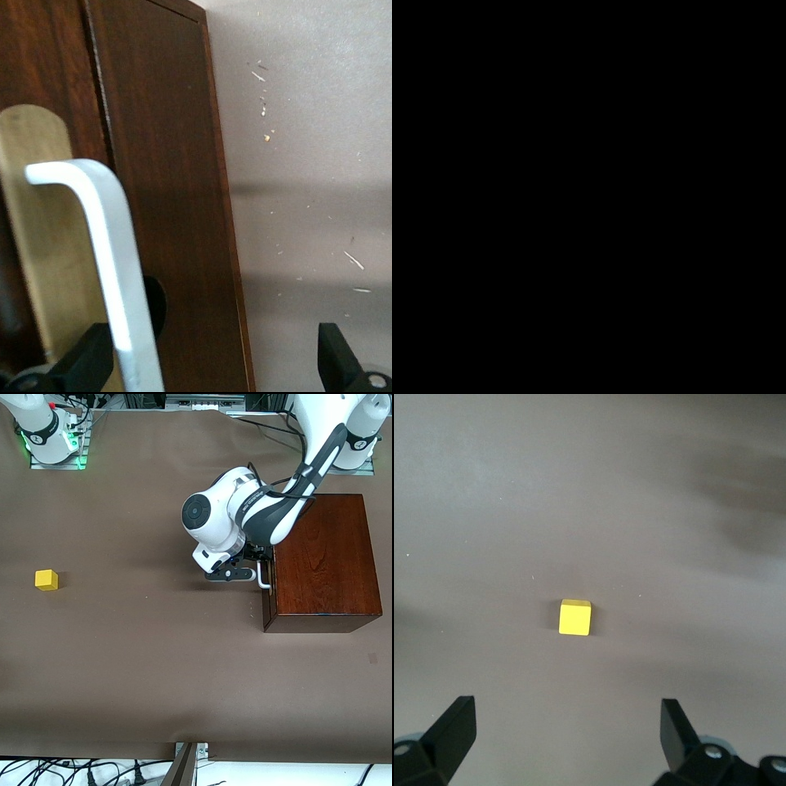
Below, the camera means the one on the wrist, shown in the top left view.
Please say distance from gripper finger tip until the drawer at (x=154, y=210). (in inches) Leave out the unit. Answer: 2.8
